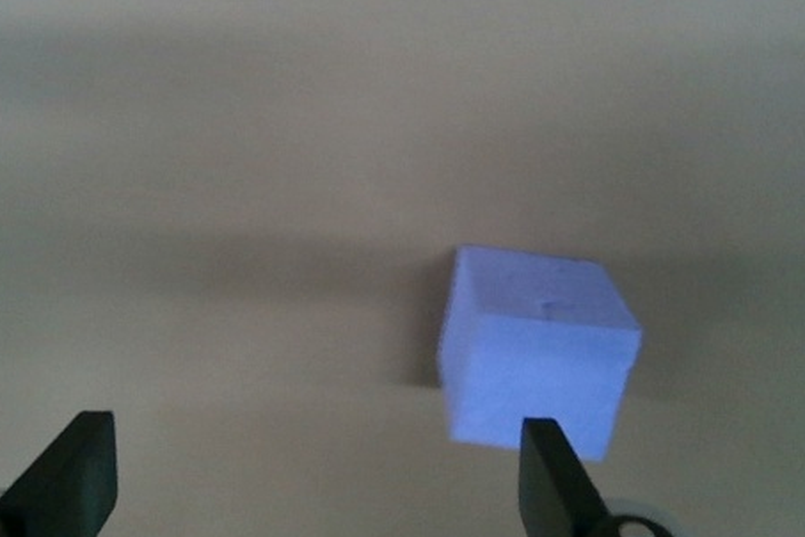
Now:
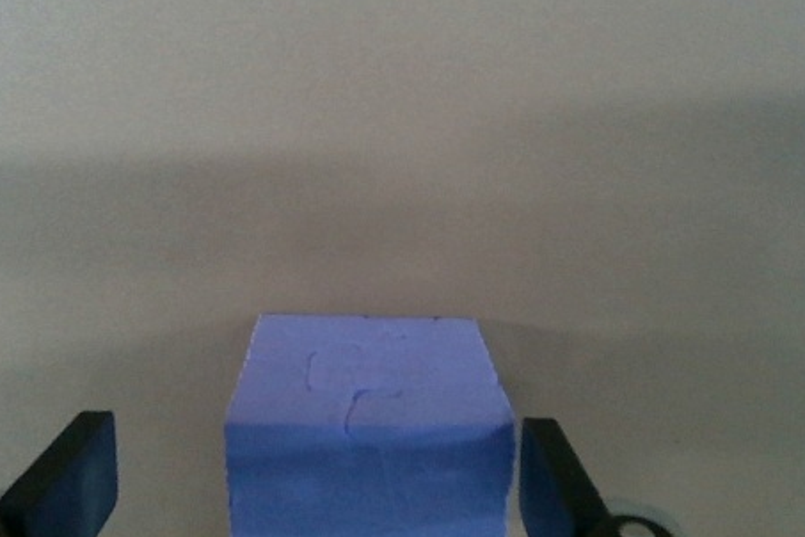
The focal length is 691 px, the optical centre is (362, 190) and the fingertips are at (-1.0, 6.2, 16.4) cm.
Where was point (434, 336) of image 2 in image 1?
[578, 272]
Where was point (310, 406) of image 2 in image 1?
[518, 307]
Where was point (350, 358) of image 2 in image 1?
[537, 283]
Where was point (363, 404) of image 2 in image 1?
[550, 311]
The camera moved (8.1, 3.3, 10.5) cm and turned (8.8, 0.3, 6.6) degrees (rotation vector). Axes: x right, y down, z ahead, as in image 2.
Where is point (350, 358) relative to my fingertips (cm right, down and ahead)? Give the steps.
In image 1: (537, 283)
Lens distortion: small
With the camera's turn undone = (537, 283) rotated by (-8.8, -0.3, -6.6) degrees = (555, 372)
Parallax in x = 555 - 350 = 205 px
Pixels from centre = 555 - 362 = 193 px
Depth = (focal length * move right - pixels from centre * move ahead) / parallax = (691 * 8.1 - 193 * 10.5) / 205 = (5597.1 - 2026.5) / 205 = 3570.6 / 205 = 17.4 cm
Right of the camera = (x - centre x) * depth / focal length = (350 - 362) * 17.4 / 691 = -0.3 cm
Down from the camera = (y - centre y) * depth / focal length = (358 - 190) * 17.4 / 691 = 4.2 cm
From the fingertips = (right, down, depth) - fingertips = (-0.3, 4.2, 17.4) - (-1.0, 6.2, 16.4) = (0.7, -2.0, 1.0) cm
Between the fingers? no
